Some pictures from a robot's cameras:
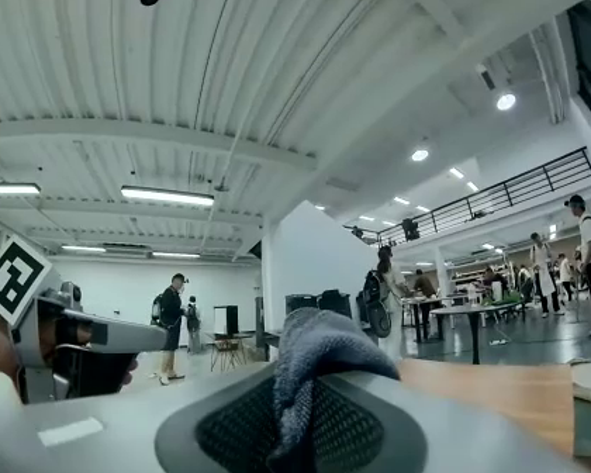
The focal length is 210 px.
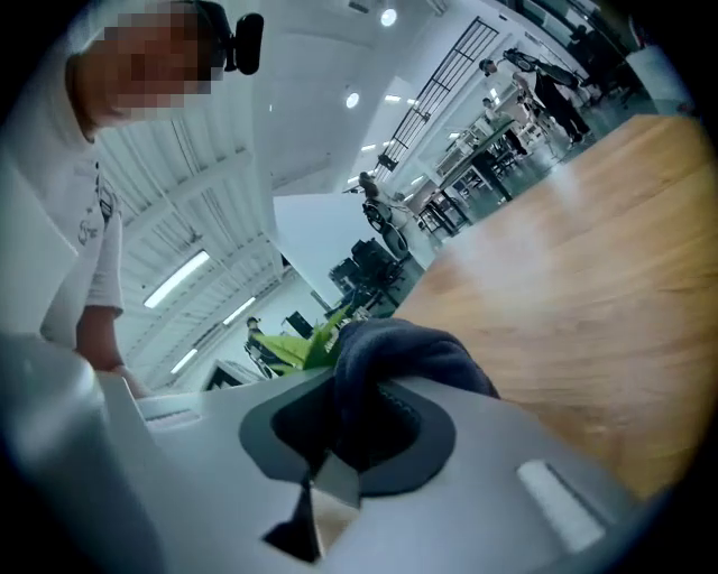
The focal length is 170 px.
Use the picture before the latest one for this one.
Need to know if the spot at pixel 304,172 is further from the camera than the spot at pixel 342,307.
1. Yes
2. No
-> 2.
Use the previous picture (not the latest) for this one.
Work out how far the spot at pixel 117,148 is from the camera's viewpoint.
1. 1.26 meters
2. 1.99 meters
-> 2.
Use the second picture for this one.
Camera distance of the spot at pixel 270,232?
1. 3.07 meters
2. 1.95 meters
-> 1.
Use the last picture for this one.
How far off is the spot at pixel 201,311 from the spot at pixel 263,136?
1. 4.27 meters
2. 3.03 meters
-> 1.
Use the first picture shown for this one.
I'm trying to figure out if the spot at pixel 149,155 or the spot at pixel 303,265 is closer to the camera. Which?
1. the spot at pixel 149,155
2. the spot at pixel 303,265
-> 1.
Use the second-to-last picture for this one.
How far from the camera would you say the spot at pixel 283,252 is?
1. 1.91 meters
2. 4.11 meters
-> 2.
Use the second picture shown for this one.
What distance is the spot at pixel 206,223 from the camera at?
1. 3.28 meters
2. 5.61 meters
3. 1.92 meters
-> 3.
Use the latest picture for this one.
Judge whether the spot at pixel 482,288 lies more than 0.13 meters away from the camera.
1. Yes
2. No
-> 1.
